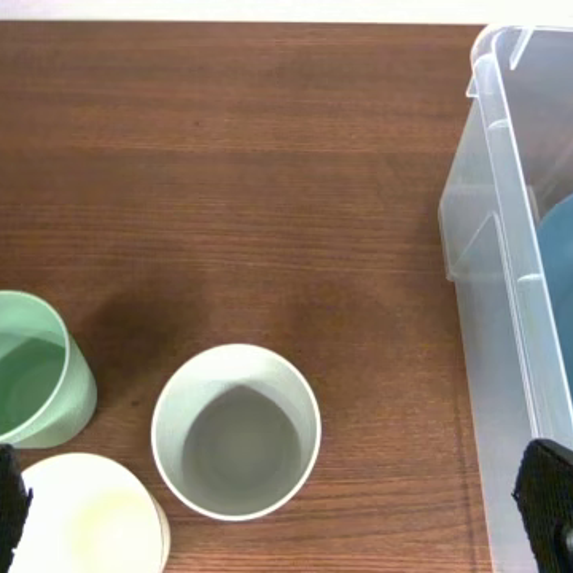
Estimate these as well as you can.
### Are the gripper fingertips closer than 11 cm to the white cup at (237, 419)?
no

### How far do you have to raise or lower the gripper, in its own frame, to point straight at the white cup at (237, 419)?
down by 13.7 cm

